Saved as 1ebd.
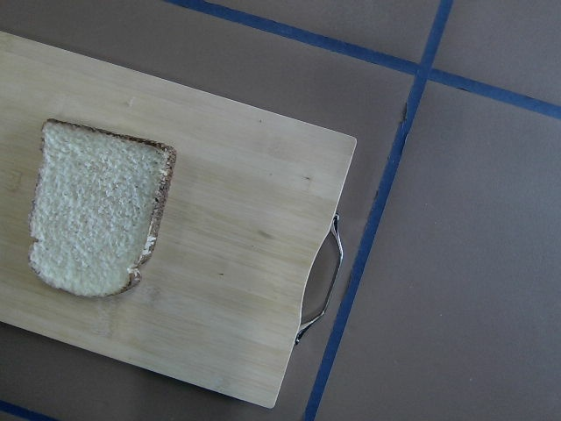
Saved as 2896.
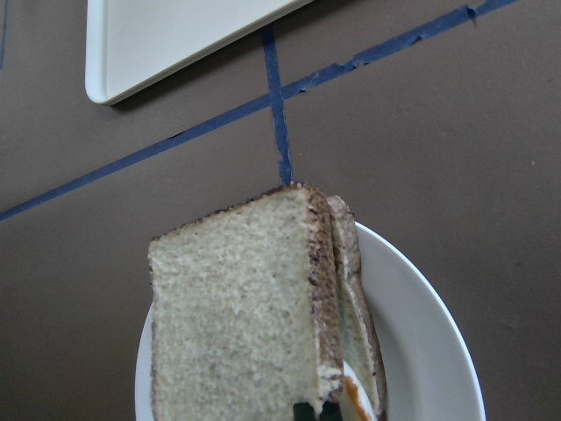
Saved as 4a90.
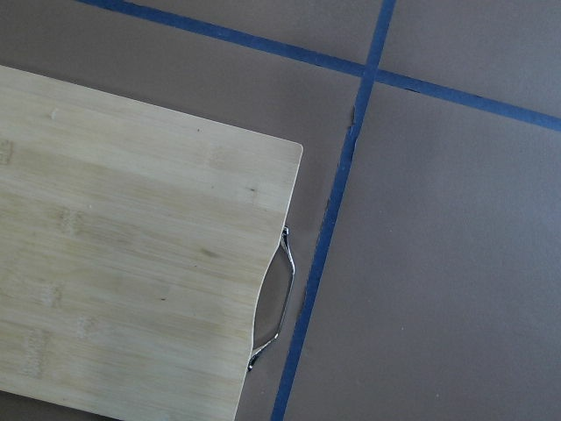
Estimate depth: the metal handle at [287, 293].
That's 13 inches.
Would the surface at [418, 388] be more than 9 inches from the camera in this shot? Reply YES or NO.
YES
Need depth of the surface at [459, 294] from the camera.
I'd say 13 inches.
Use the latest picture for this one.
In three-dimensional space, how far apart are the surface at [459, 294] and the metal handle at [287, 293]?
Just about 6 inches.
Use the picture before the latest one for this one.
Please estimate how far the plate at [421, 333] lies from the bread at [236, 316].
It comes to 4 inches.
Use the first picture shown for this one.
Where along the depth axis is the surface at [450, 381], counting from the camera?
Roughly 14 inches.
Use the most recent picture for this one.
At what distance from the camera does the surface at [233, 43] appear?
The camera is 13 inches from the surface at [233, 43].
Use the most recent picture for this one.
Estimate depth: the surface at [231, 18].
Roughly 13 inches from the viewpoint.
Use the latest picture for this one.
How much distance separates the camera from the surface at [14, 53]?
It's 12 inches away.
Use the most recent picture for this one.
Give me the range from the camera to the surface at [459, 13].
About 13 inches from the camera.
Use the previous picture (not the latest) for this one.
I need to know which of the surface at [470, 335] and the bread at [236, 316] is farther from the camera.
The surface at [470, 335], by depth.
